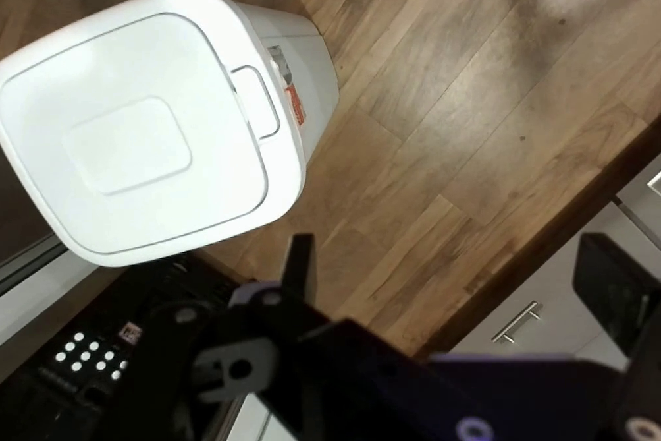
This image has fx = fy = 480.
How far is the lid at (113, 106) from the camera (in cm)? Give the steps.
Actual span ≈ 28.9 cm
Endpoints: (78, 22), (169, 239)
Span in the image = √((169 − 78)² + (239 − 22)²) = 235 px
Depth = focal length × actual span ÷ span in the image = 480 × 28.9 ÷ 235 = 59.0 cm
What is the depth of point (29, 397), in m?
0.873
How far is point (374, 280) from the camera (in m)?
1.323
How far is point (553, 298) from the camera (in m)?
0.985
